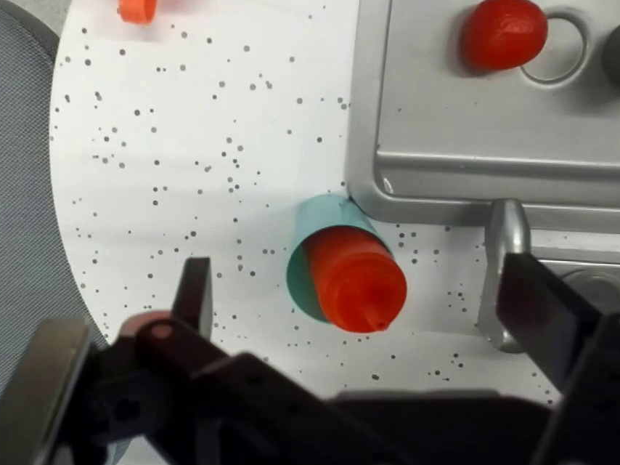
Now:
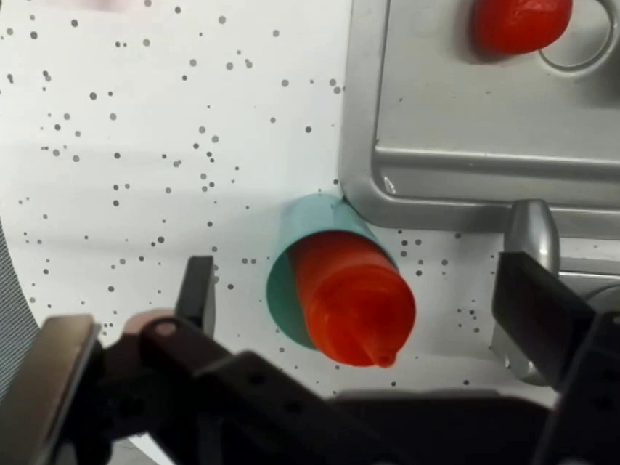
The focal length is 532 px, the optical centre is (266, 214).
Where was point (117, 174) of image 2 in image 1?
[156, 178]
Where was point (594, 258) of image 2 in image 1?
[564, 247]
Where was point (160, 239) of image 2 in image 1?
[193, 233]
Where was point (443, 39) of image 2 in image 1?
[437, 57]
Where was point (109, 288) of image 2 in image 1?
[149, 275]
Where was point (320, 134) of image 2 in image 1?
[329, 144]
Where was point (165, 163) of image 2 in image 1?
[198, 168]
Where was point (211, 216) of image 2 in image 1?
[236, 214]
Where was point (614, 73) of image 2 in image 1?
[587, 86]
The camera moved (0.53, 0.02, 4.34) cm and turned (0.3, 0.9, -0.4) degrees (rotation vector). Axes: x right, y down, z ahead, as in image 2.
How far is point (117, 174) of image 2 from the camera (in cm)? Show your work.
In image 1: (156, 178)
Lens distortion: small
With the camera's turn undone = (156, 178) rotated by (-0.3, -0.9, 0.4) degrees = (148, 180)
Disparity in x = 148 - 117 = 31 px
Pixels from centre = 148 - 266 = -118 px
Depth = (focal length · move right - pixels from centre · move ahead) / disparity = (532 · 0.53 - (-118) · 4.34) / 31 = (281.96 - (-512.12)) / 31 = 794.08 / 31 = 25.6 cm
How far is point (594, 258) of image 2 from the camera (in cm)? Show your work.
In image 1: (564, 247)
Lens distortion: small
With the camera's turn undone = (564, 247) rotated by (-0.3, -0.9, 0.4) degrees = (553, 252)
Disparity in x = 553 - 594 = -41 px
Pixels from centre = 553 - 266 = 287 px
Depth = (focal length · move right - pixels from centre · move ahead) / disparity = (532 · 0.53 - 287 · 4.34) / (-41) = (281.96 - 1245.58) / (-41) = -963.62 / (-41) = 23.5 cm
